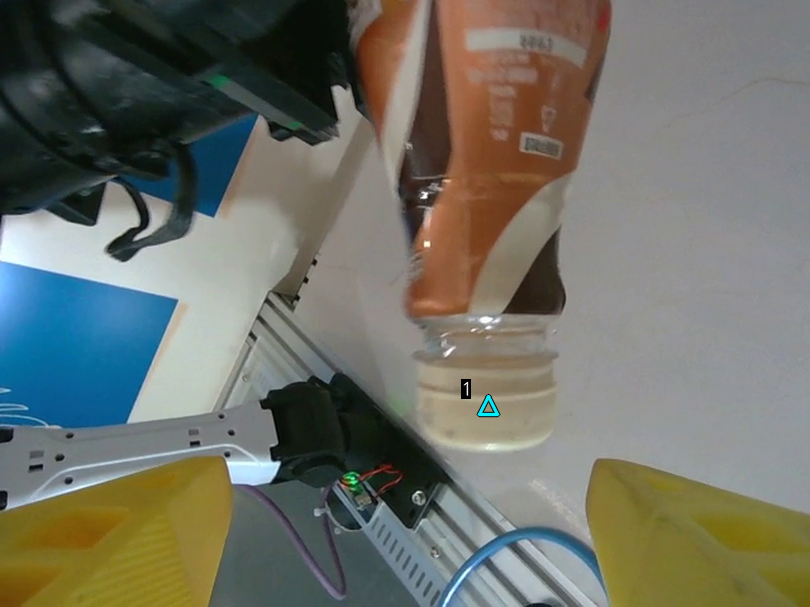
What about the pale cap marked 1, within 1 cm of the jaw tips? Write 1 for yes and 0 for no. 0
